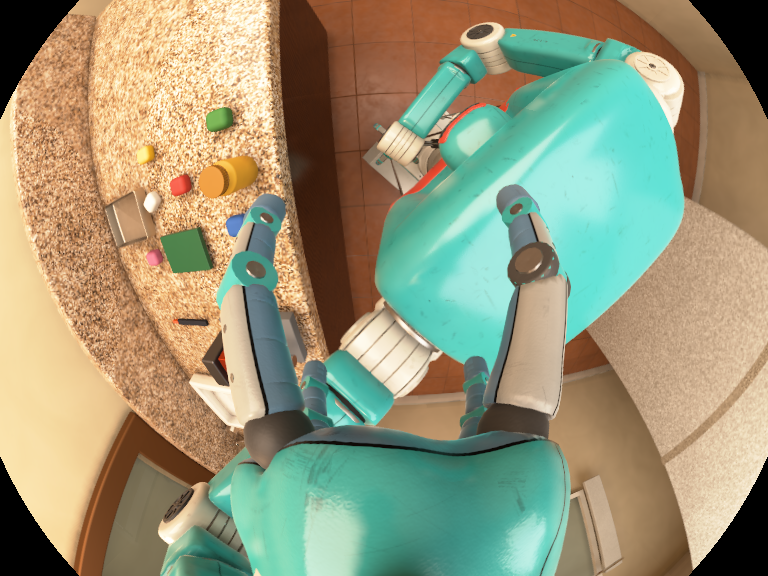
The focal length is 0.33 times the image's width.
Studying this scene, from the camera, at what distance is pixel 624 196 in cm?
15.1

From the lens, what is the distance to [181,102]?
11.28 inches

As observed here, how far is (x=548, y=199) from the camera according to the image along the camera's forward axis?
0.545ft

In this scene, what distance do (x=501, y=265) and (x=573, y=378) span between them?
9.795ft

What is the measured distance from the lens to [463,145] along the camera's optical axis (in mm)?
253

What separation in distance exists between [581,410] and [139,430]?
128.59 inches

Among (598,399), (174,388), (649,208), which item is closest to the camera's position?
(649,208)

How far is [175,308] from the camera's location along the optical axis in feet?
1.861

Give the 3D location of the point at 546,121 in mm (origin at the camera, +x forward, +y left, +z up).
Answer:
(148, -136, 139)

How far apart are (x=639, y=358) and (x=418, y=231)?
191.2cm

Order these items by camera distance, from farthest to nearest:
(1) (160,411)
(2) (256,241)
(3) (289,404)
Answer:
(1) (160,411) > (2) (256,241) > (3) (289,404)

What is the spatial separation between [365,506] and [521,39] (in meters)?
0.532

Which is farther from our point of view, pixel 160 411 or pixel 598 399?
pixel 598 399

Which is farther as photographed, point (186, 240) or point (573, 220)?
point (186, 240)

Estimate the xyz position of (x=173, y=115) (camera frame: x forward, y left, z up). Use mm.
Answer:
(298, 429, 351)

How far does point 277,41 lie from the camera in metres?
0.277

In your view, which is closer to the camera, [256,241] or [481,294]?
[256,241]

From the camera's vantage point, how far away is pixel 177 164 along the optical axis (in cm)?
35.8

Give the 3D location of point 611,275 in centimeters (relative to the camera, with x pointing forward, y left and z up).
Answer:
(19.4, -24.5, 1.3)

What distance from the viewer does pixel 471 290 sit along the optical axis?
0.214 m

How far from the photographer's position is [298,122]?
2.018 feet

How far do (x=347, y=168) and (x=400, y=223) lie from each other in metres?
1.104

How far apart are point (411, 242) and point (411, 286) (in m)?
0.039
